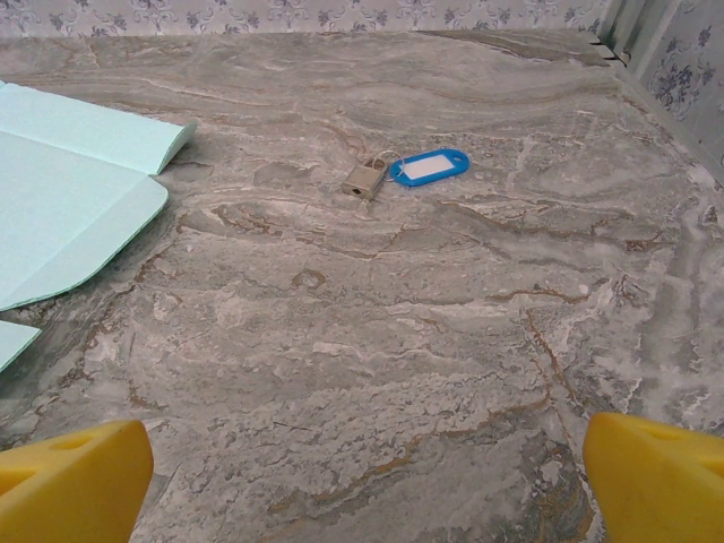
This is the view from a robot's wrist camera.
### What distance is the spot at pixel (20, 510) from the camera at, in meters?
~0.062 m

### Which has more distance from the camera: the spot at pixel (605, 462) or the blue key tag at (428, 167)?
the blue key tag at (428, 167)

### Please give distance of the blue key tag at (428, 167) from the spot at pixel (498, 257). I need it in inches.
~2.7 in

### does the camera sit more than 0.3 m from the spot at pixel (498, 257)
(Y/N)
N

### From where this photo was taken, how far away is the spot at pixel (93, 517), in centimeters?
~7.6 cm

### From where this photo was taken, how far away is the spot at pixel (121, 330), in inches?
~7.1 in

